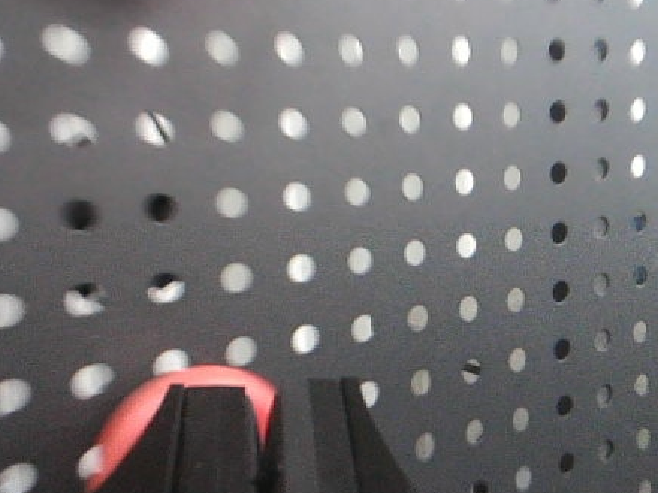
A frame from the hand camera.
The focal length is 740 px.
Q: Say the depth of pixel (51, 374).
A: 139 millimeters
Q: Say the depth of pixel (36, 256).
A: 137 millimeters
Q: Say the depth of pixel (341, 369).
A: 174 millimeters
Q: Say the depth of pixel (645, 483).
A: 235 millimeters
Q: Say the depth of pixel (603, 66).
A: 213 millimeters
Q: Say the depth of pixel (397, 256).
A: 182 millimeters
